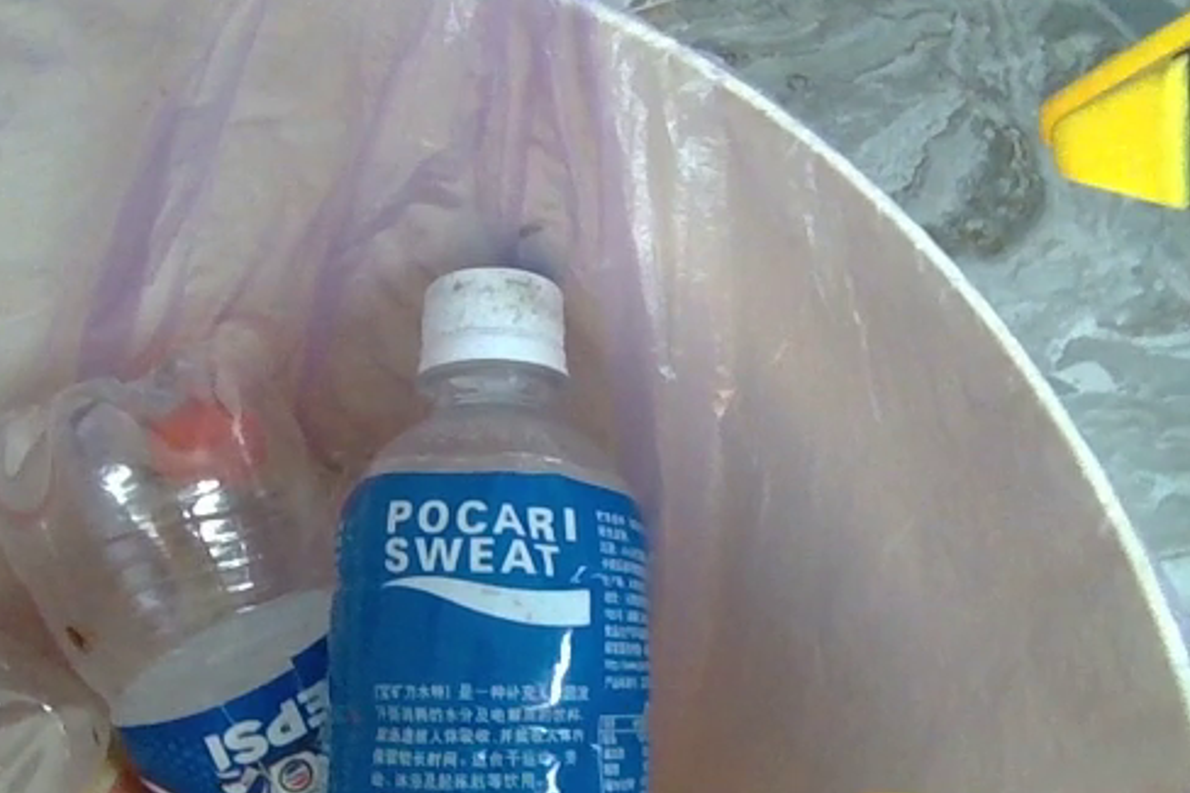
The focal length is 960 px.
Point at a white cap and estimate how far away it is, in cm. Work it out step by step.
Pixel: (486, 313)
Edge pixels: (423, 320), (562, 320)
Apparent size = 562 - 423 = 139 px
True size: about 2.8 cm
Depth = focal length * true size / apparent size = 960 * 2.8 / 139 = 19.3 cm
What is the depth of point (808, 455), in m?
0.175
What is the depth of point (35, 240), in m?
0.195
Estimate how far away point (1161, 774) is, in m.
0.122
